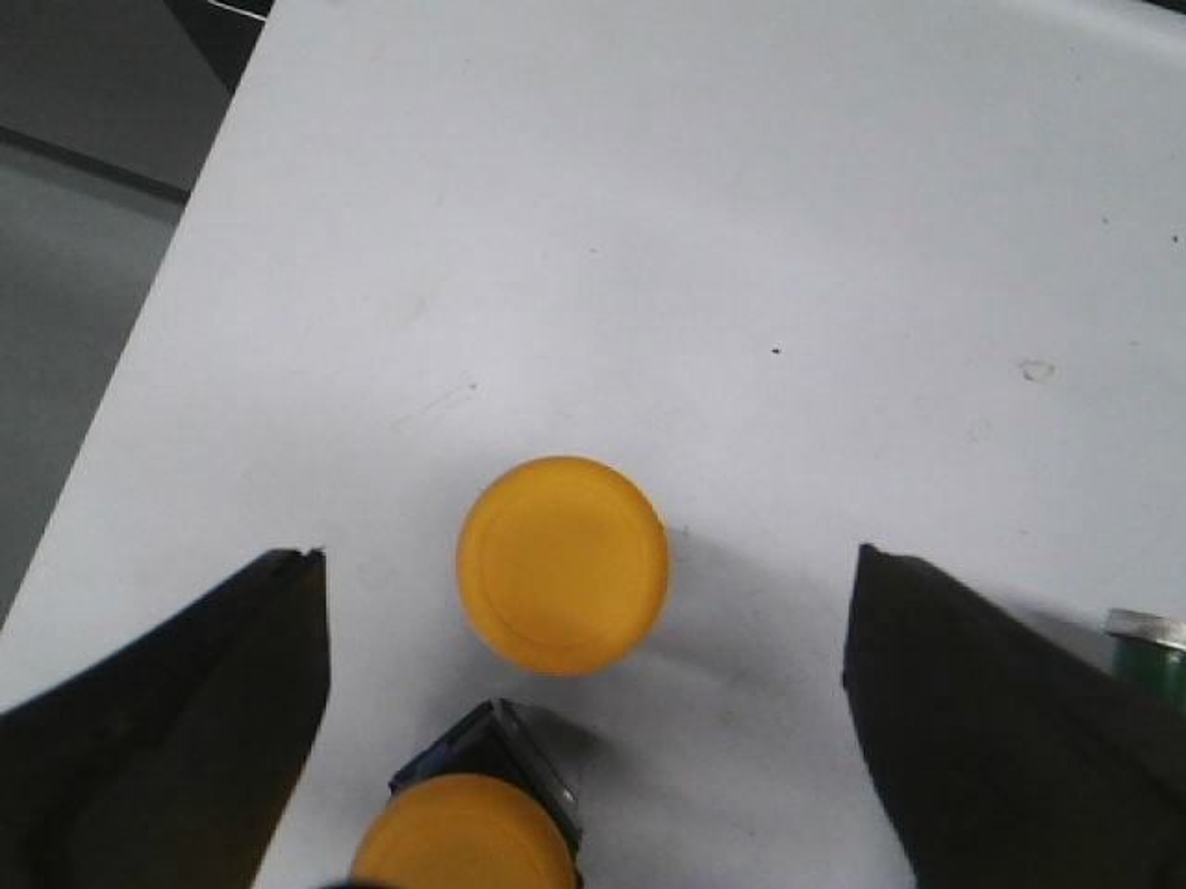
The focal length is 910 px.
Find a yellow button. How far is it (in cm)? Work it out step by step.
Location: (562, 550)
Endpoints: (563, 456), (563, 673)
Apparent span = 673 − 456 = 217 px
Actual span ≈ 3.8 cm
Distance from the camera = focal length × actual span ÷ apparent span = 910 × 3.8 ÷ 217 = 15.9 cm
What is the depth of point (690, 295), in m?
0.25
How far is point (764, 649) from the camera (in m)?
0.23
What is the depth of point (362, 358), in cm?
24.6
